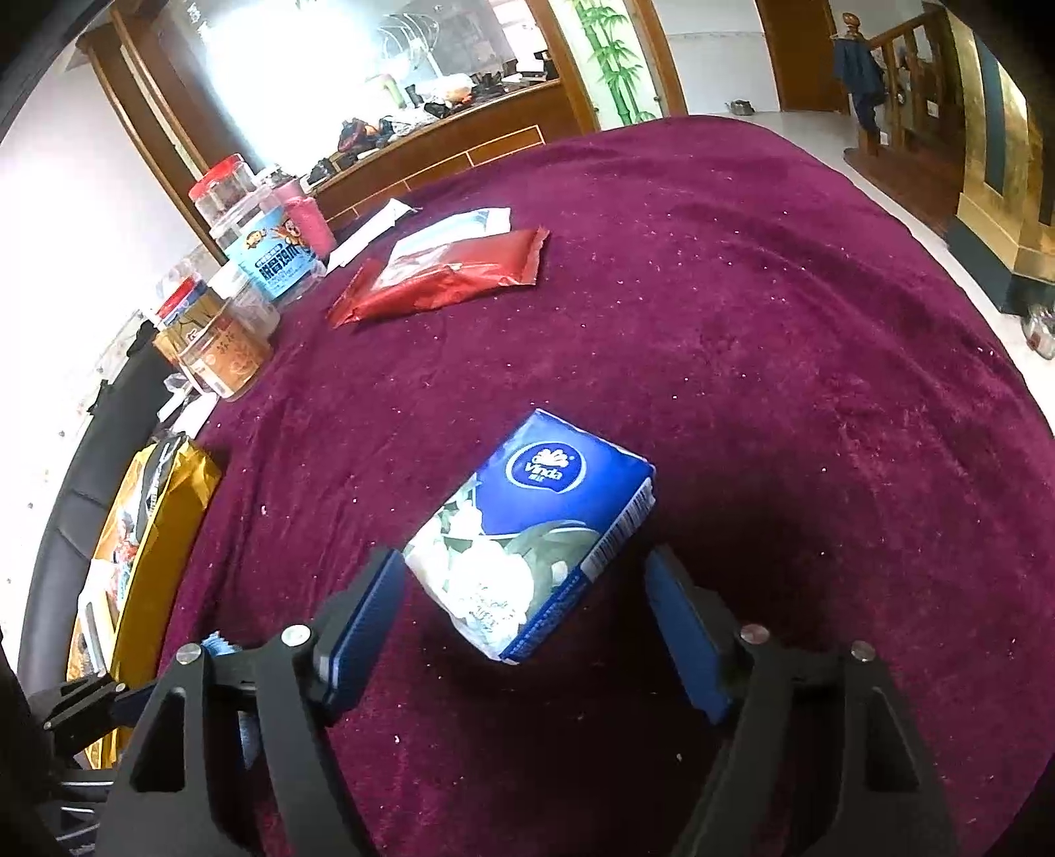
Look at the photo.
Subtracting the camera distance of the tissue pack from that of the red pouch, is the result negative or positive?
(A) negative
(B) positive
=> (B)
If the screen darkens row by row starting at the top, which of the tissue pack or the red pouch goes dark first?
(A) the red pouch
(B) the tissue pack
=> (A)
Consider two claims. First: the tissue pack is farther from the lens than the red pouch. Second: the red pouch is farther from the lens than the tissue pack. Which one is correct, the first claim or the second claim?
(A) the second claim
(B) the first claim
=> (A)
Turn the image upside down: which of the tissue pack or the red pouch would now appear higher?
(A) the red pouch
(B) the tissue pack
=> (B)
